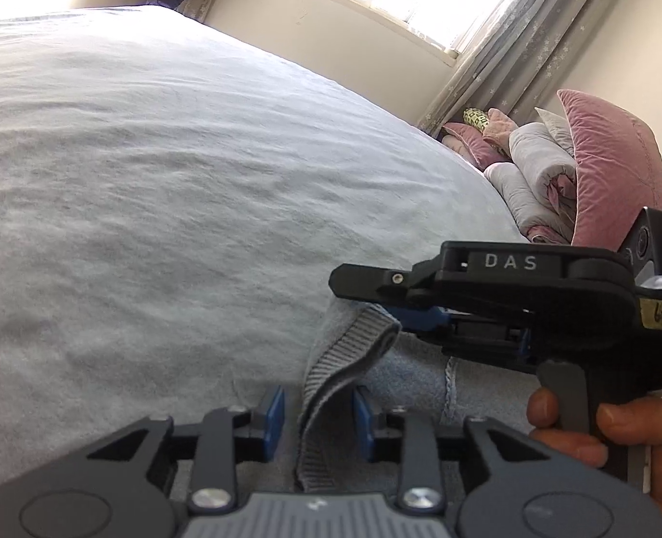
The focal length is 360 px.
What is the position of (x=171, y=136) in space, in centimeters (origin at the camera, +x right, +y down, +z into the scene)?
(-14.1, -12.3, 28.8)

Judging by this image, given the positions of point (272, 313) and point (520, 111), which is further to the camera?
point (520, 111)

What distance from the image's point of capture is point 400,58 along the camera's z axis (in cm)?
196.3

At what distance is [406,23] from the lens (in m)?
1.910

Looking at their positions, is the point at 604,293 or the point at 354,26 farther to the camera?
the point at 354,26

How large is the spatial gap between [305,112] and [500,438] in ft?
2.012

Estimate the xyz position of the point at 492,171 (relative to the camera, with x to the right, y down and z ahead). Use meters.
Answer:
(0.612, -0.381, 1.238)

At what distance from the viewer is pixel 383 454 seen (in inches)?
3.64

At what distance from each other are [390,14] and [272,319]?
8.065 ft

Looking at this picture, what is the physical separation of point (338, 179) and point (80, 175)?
0.274 metres

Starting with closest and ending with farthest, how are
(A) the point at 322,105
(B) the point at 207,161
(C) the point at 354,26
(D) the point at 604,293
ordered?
(D) the point at 604,293 < (B) the point at 207,161 < (A) the point at 322,105 < (C) the point at 354,26

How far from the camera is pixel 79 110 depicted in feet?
0.817

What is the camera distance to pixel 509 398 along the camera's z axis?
9.68 inches

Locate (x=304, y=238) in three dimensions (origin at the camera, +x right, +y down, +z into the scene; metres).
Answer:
(-0.020, -0.022, 0.268)

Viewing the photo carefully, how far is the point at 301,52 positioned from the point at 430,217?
1993 mm

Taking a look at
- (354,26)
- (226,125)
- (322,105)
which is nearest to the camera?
(226,125)

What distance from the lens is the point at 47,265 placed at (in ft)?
0.439

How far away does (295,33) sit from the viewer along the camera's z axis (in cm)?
189.2

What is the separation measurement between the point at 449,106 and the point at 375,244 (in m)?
2.034

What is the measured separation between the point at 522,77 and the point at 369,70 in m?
0.994

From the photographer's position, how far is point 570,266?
10.8 cm

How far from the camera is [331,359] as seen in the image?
15.4 cm

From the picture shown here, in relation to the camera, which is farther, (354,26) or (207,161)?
(354,26)
